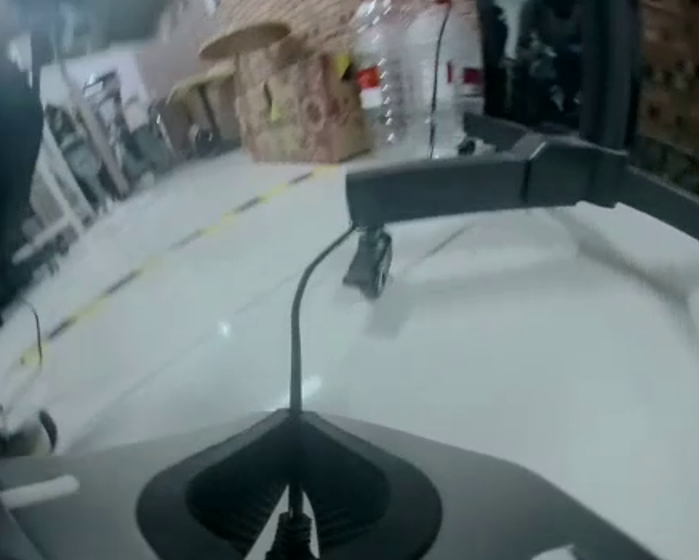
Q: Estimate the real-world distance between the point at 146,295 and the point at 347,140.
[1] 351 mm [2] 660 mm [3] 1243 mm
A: 2
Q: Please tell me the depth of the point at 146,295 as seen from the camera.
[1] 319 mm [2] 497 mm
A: 1
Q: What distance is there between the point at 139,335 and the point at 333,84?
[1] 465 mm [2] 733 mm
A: 2
